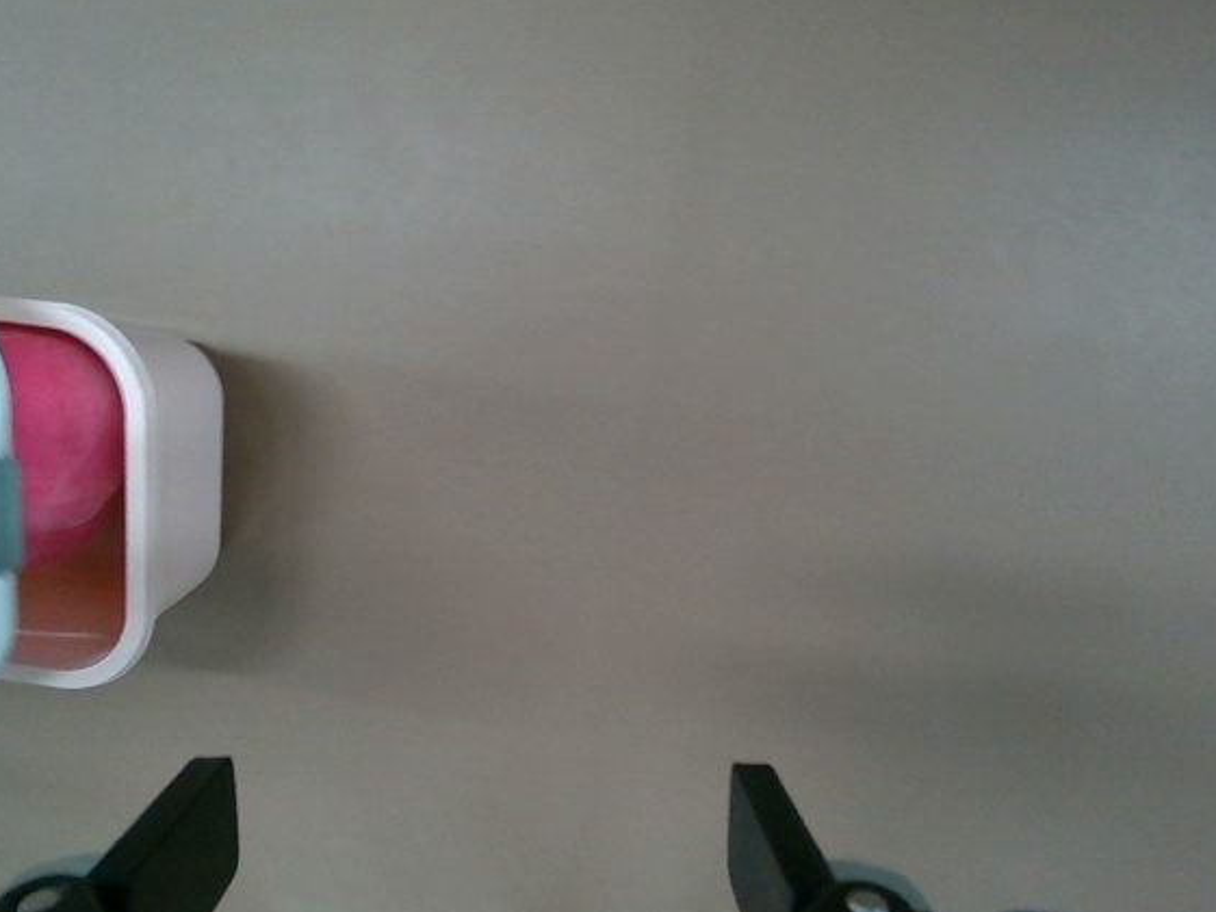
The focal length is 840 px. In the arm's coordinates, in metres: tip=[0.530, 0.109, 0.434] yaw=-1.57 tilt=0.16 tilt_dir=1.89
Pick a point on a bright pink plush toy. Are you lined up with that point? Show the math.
Bright pink plush toy: pixel (68, 406)
Where the gripper would land: (617, 463)
Gap right in the image ≈ -0.301 m
Gap up in the image ≈ 0.053 m
Image right, in the arm's axes = (cos(yaw), sin(yaw)) = (cos(-1.57), sin(-1.57)) = (0.001, -1.000)
Image up, in the arm's axes = (-sin(yaw), cos(yaw)) = (1.000, 0.001)
Move = gap right × image right + gap up × image up = -0.301 × (0.001, -1.000) + 0.053 × (1.000, 0.001) = (0.053, 0.301) m
Goal = tip + move = (0.530, 0.109) + (0.053, 0.301) = (0.583, 0.410) m
Length of the move = √(0.053² + 0.301²) = 0.306 m
Lined up (within 0.02 m)? 0.306 ≥ 0.02, so no
